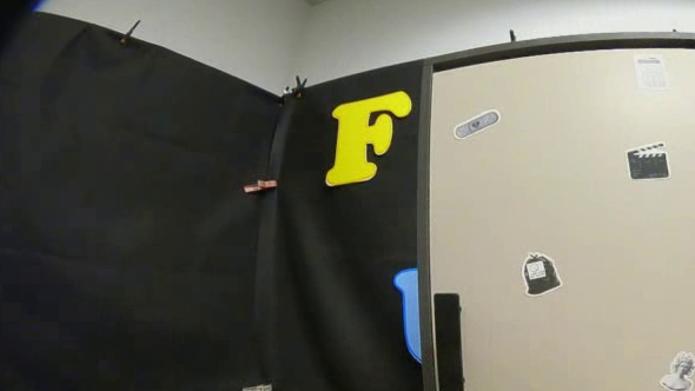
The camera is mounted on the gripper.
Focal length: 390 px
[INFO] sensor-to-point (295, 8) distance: 168 cm
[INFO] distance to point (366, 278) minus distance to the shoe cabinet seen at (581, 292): 68 cm
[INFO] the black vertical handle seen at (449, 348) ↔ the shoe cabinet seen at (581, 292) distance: 17 cm
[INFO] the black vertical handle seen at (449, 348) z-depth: 41 cm
